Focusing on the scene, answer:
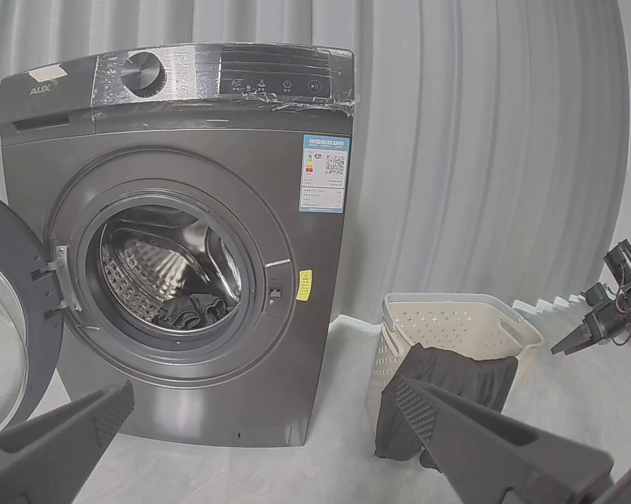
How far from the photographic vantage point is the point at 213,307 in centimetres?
63.4

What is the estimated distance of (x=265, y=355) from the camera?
1.662 ft

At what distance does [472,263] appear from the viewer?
127.5cm

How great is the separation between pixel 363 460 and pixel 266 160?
0.74 m

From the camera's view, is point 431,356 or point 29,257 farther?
point 431,356

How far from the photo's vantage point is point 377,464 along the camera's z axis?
0.62 meters

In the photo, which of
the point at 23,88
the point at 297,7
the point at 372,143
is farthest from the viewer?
the point at 372,143

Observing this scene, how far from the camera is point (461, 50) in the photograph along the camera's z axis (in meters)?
0.90

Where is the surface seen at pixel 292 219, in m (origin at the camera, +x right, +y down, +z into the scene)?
(-0.035, -0.049, 0.422)

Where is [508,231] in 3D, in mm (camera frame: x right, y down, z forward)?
(912, -91, 1215)

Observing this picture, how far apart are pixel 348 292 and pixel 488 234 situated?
2.354 ft

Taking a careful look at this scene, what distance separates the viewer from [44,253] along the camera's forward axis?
33.5 centimetres

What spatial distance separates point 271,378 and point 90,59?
2.131ft

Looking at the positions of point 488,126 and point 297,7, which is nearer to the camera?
point 297,7

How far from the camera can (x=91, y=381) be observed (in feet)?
1.53

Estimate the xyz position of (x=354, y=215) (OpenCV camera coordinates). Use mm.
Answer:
(153, -141, 1094)

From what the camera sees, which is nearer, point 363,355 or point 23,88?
point 23,88

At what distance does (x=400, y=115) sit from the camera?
3.131 ft

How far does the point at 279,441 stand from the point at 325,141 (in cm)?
67.6

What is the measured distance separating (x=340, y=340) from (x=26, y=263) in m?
1.05

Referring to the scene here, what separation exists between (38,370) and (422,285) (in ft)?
4.22

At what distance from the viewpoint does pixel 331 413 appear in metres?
0.78

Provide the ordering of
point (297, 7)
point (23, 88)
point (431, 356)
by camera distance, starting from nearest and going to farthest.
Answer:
point (23, 88) → point (431, 356) → point (297, 7)
